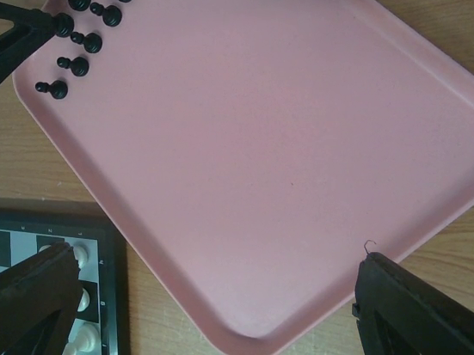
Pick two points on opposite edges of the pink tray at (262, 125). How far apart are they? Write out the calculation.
Physical span ≈ 22.2 cm
Edge pixels: (105, 209), (373, 1)
Apparent span = √((373 - 105)² + (209 - 1)²) = 339 px
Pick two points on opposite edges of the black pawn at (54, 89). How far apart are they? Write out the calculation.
Physical span ≈ 2.3 cm
Edge pixels: (36, 89), (67, 89)
Apparent span = 67 - 36 = 31 px
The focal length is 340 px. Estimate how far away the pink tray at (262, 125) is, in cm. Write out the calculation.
Depth = focal length × physical span / apparent span = 340 × 22.2 / 339 = 22.3 cm
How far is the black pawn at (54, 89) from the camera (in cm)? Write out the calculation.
Depth = focal length × physical span / apparent span = 340 × 2.3 / 31 = 25.2 cm
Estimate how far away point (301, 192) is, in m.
0.210
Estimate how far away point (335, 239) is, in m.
0.203
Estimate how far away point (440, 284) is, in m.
0.184
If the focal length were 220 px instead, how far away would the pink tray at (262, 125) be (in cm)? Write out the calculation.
Depth = focal length × physical span / apparent span = 220 × 22.2 / 339 = 14.4 cm
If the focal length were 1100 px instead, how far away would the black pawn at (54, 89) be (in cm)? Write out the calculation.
Depth = focal length × physical span / apparent span = 1100 × 2.3 / 31 = 81.6 cm
